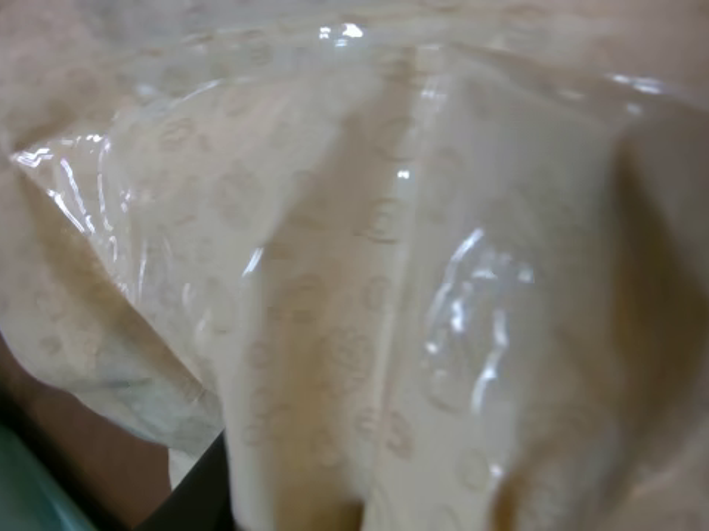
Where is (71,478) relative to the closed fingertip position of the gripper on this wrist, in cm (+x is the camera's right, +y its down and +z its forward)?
(-7.9, 3.2, 4.5)

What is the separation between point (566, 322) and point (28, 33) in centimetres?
13.0

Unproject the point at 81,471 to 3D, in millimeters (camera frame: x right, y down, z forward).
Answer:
(-82, 62, 138)

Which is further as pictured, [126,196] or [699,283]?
[126,196]

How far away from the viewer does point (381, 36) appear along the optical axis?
86 mm

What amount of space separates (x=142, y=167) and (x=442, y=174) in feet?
0.206

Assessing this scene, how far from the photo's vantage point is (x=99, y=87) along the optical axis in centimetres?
10.3

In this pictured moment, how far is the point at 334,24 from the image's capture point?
0.087m

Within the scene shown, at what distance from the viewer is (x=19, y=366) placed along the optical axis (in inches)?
5.18

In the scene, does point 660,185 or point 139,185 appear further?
point 139,185

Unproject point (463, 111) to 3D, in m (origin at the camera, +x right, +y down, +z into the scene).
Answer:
(0.018, -0.026, 0.082)

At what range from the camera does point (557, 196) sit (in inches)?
3.13

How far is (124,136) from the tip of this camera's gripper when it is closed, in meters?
0.076

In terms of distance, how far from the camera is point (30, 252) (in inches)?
4.60

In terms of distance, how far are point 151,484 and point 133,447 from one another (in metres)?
0.012

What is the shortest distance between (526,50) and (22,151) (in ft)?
0.371

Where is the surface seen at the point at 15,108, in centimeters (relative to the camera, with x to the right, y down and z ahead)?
(-8.1, -3.8, 10.9)

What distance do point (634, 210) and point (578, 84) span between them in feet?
0.071

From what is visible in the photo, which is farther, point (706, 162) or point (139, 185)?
point (139, 185)

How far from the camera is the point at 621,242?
0.262 feet

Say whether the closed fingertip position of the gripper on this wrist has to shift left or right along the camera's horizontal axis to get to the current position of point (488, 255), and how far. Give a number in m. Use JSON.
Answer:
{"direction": "right", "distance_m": 0.029}

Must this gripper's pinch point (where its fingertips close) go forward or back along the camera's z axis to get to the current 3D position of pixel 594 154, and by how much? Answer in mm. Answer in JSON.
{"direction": "back", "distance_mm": 18}

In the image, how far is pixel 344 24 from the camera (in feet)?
0.286

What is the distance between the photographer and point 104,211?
0.345 ft
